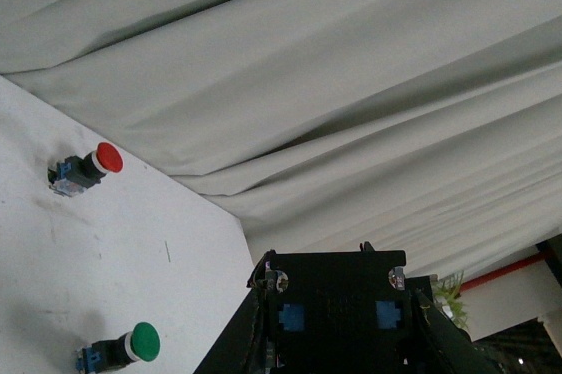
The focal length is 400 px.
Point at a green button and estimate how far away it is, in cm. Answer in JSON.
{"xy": [145, 339], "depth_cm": 38.8}
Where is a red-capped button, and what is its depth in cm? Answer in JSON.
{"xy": [109, 158], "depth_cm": 45.3}
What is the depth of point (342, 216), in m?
1.04
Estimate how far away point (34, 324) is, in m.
0.36
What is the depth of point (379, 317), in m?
0.09
